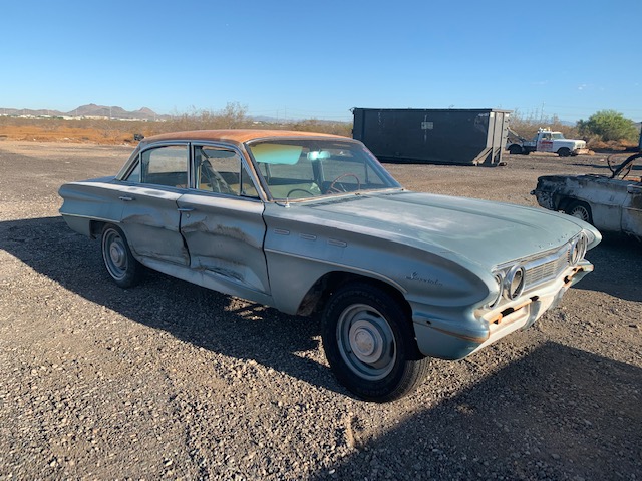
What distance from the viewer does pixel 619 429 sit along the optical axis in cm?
293

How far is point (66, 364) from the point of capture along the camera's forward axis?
364cm

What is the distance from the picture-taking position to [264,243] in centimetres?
359

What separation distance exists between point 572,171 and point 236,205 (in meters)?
20.5

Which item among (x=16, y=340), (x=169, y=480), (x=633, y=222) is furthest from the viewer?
(x=633, y=222)

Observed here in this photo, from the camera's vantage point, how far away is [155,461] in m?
2.62

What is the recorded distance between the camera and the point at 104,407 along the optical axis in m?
3.10

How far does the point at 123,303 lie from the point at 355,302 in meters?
2.70

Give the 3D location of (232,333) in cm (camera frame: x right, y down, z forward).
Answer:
(-73, 76, 418)

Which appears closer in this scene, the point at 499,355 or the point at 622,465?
the point at 622,465

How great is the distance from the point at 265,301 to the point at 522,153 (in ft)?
110

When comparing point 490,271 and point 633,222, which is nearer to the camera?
point 490,271

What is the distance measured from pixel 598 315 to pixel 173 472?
3994 millimetres

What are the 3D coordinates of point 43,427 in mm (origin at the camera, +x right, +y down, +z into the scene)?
(-1586, 1069, 2896)

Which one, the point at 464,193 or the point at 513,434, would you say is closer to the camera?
the point at 513,434

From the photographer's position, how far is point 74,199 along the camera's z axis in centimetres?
569

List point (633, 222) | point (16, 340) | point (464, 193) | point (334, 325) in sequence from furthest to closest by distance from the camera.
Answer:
point (464, 193), point (633, 222), point (16, 340), point (334, 325)

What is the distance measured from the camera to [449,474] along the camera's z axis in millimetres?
2543

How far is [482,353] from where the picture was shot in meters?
3.88

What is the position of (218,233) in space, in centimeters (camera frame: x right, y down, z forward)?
(-81, -5, 397)

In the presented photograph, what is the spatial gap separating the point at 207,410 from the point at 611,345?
318cm

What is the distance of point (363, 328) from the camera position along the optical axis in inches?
127

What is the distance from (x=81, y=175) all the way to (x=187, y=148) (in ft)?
39.6
